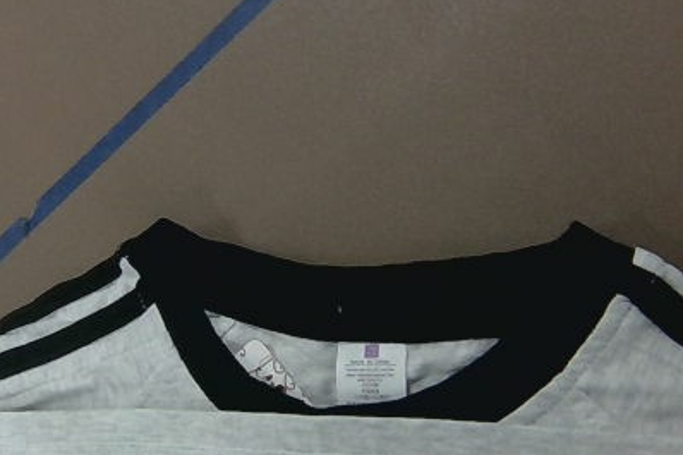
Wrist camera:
From this photo, how wide is the small label at 369,366? Tell me briefly. About 1.0 inches across.
How far does the small label at 369,366 lie from the point of view of this shot? Answer in a sentence. Its depth is about 11.4 inches.
